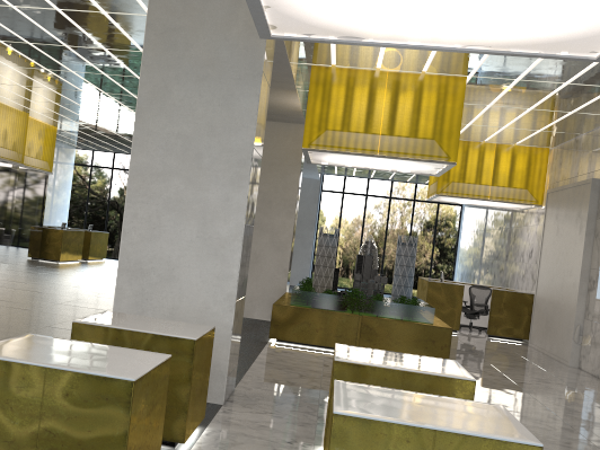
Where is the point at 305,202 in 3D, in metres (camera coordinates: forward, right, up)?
(48.83, 0.15, 1.12)

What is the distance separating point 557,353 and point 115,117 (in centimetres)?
1687

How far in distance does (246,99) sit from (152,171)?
5.06ft

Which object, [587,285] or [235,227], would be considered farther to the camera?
[587,285]

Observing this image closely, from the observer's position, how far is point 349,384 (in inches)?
310

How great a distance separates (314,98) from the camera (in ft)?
67.3

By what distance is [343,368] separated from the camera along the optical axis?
946cm

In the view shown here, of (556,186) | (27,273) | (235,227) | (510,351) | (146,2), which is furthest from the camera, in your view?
(27,273)

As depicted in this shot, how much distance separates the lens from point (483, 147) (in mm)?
31194

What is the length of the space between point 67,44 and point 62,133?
2376 cm

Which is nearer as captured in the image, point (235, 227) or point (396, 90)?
point (235, 227)

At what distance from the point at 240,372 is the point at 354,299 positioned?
19.0ft

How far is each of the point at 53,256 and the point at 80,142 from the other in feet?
28.1

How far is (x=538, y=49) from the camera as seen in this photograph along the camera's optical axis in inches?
356

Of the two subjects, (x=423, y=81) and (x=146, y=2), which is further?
(x=423, y=81)

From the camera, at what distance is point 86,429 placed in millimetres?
6541

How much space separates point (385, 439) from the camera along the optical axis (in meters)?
6.47

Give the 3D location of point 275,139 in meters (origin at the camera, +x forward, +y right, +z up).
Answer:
(26.45, -0.69, 2.32)

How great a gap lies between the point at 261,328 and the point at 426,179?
86.4 feet

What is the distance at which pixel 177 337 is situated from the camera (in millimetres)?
9529

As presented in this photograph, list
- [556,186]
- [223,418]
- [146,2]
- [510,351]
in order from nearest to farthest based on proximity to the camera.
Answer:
[223,418]
[146,2]
[510,351]
[556,186]

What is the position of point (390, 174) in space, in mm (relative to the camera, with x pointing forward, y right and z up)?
(47542, 4123, 2404)

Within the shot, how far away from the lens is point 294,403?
44.5 feet
